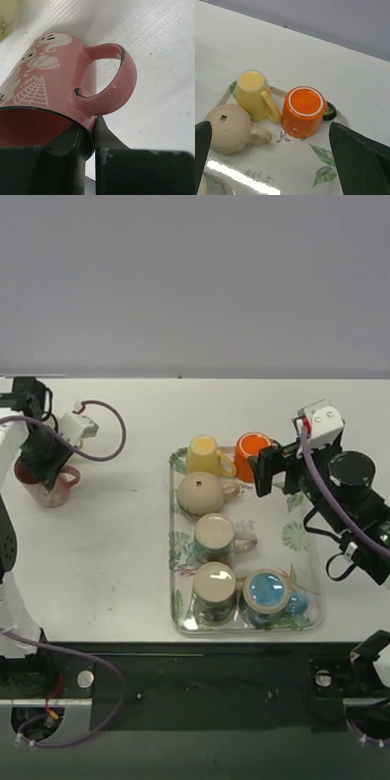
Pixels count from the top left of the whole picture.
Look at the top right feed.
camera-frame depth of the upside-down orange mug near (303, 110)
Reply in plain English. The upside-down orange mug near (303, 110) appears at a camera distance of 15.3 inches.
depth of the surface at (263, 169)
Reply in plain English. The surface at (263, 169) appears at a camera distance of 15.8 inches.
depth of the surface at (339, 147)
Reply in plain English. The surface at (339, 147) appears at a camera distance of 5.1 inches.
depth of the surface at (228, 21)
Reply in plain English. The surface at (228, 21) appears at a camera distance of 25.3 inches.
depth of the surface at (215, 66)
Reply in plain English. The surface at (215, 66) appears at a camera distance of 21.2 inches.
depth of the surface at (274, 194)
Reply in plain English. The surface at (274, 194) appears at a camera distance of 14.9 inches.
